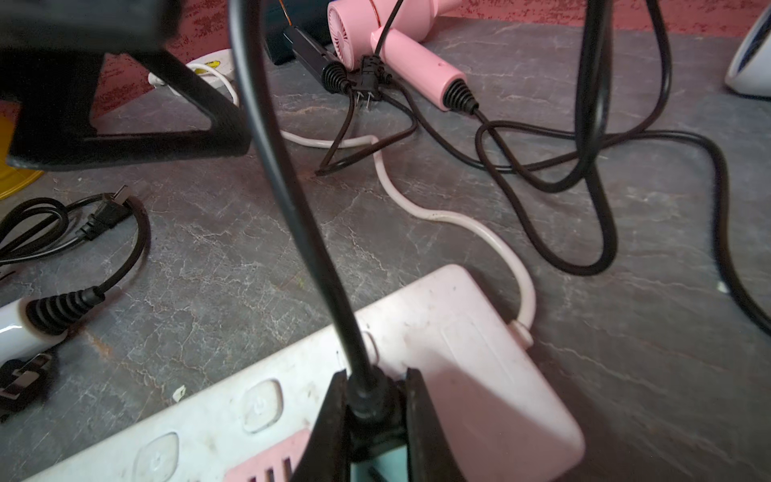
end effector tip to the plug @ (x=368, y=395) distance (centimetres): 2.4
